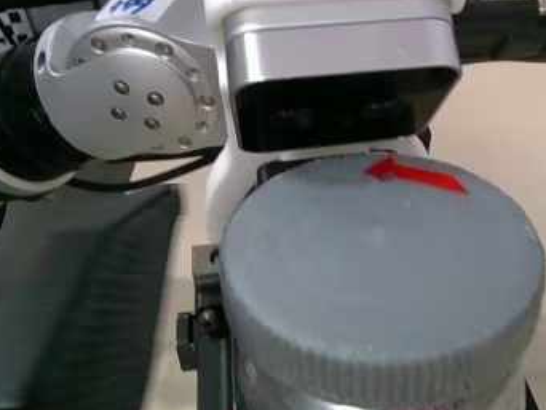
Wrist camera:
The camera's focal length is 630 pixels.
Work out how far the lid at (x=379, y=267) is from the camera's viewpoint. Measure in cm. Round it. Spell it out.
Eight centimetres.
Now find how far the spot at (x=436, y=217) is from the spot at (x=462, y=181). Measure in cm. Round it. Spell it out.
One centimetre.
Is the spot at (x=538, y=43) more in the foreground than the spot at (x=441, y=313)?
No.
